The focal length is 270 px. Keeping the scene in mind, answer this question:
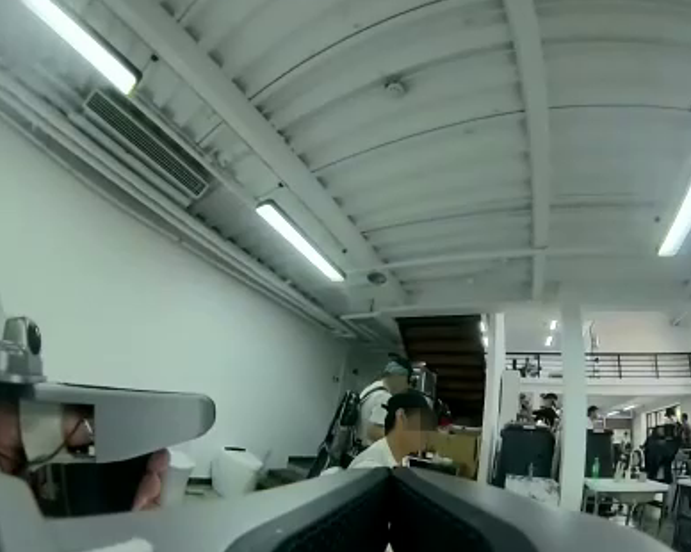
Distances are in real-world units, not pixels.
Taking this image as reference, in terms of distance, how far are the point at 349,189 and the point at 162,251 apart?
1979 mm

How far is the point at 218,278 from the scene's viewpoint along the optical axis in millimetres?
3061

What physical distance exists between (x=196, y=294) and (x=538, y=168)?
126.91 inches

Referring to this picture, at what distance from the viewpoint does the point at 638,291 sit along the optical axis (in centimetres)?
180.8

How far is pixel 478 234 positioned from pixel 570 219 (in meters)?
0.79

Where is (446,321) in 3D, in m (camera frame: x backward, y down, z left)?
(-3.452, 0.598, -1.374)

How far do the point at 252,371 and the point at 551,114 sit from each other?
3685mm

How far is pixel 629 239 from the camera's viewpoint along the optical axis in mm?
1548

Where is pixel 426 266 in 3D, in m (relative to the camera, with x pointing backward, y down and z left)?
(-2.808, -0.123, -0.861)

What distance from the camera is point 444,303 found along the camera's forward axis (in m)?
2.97

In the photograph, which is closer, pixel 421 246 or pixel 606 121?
pixel 606 121

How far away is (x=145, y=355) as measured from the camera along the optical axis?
223.3 centimetres

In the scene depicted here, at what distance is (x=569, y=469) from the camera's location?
55.58 inches

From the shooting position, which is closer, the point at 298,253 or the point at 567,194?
the point at 567,194

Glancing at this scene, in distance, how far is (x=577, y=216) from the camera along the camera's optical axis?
1.64m

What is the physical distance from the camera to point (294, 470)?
3.07m

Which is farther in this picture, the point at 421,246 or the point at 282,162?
the point at 421,246

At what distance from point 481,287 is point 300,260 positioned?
2.15m

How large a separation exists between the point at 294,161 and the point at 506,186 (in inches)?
60.73

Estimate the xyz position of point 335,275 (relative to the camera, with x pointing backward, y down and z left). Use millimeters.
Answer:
(-2711, -11, 99)

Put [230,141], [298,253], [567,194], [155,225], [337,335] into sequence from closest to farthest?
[567,194], [230,141], [155,225], [298,253], [337,335]

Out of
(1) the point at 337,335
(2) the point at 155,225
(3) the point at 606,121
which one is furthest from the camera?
(1) the point at 337,335

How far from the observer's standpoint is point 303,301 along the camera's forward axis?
3.46 meters
